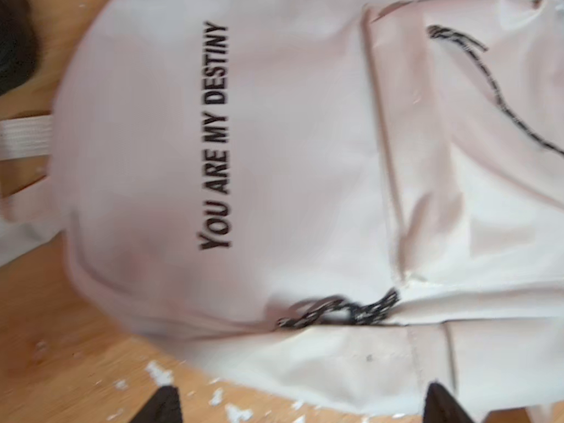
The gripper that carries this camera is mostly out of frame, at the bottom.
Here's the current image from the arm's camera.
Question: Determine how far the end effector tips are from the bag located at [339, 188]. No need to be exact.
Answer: Roughly 18 cm

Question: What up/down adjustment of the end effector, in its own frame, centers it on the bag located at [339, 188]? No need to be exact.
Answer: 3 cm down

